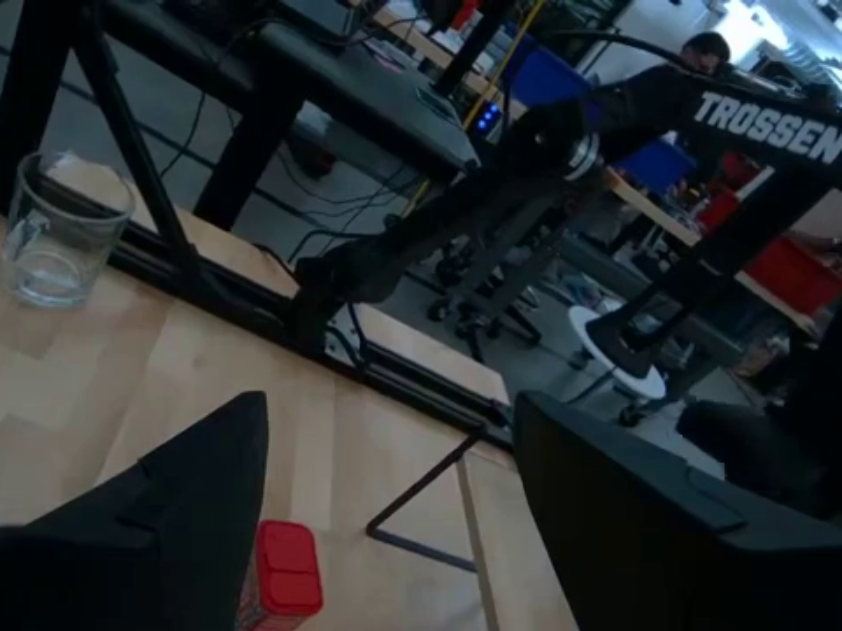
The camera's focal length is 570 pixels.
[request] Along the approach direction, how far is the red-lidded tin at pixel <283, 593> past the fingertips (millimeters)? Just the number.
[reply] 196
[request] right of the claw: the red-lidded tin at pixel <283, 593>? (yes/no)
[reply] no
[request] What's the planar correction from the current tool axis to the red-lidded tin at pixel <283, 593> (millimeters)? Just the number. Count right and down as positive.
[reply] -48, 251
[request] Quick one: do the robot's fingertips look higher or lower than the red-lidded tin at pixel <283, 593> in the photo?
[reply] higher
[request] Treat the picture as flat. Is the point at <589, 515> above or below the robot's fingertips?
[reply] below
